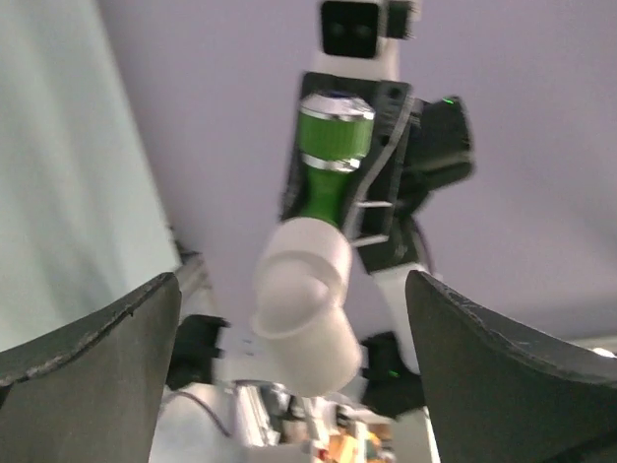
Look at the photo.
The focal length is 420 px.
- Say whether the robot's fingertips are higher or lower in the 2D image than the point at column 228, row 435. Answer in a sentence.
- In the 2D image, the robot's fingertips appear higher than the point at column 228, row 435.
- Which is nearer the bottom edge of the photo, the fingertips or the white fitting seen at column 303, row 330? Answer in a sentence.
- The white fitting seen at column 303, row 330 is closer to the bottom edge than the fingertips.
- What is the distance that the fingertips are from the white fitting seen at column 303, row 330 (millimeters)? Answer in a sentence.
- The fingertips are 19 mm from the white fitting seen at column 303, row 330.
